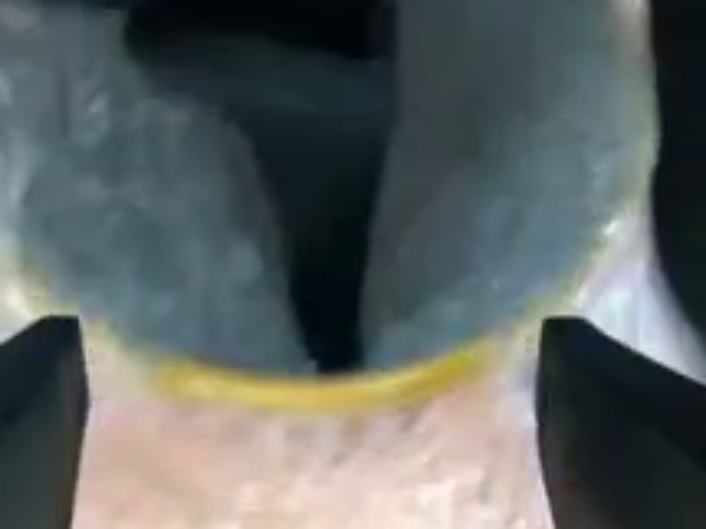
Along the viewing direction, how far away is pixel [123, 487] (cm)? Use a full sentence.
From the lens, pixel [123, 487] is about 21.3 cm away.
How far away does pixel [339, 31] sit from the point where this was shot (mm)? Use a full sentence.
The depth of pixel [339, 31] is 121 mm.
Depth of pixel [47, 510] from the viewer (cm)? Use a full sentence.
The camera sees pixel [47, 510] at a depth of 9.0 cm.
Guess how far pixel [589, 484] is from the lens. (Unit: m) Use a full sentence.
Along the camera's viewing axis, pixel [589, 484] is 0.097 m out.
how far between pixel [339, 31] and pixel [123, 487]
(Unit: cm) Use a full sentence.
The 3D distance between pixel [339, 31] and pixel [123, 487] comes to 12.5 cm.
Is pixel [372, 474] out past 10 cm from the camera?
yep
